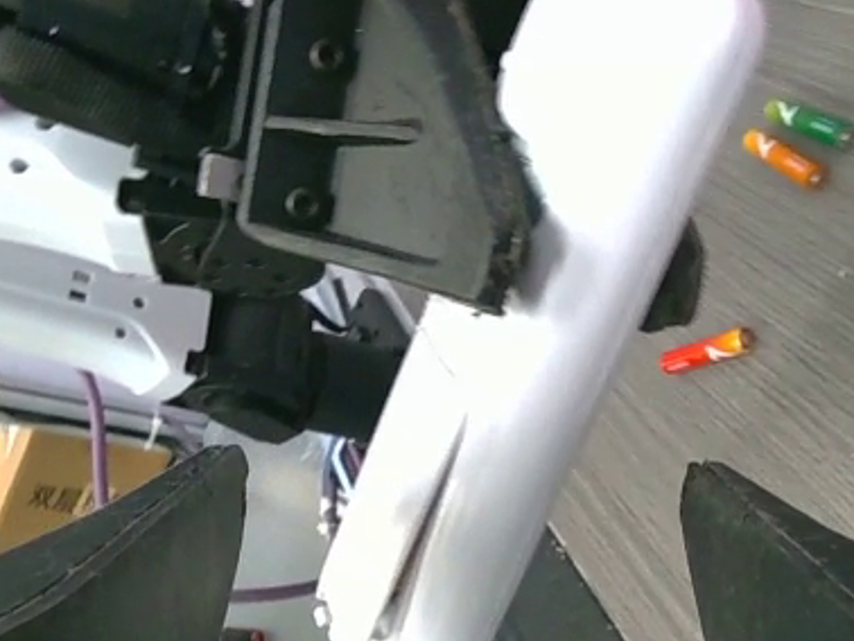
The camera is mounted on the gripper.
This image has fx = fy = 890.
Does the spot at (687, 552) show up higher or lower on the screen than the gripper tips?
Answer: lower
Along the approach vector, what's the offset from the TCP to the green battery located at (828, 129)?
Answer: 0.201 m
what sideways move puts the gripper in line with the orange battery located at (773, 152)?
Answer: 0.120 m right
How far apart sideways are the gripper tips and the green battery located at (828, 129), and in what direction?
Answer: 0.135 m right
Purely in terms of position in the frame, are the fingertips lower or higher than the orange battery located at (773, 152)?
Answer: lower
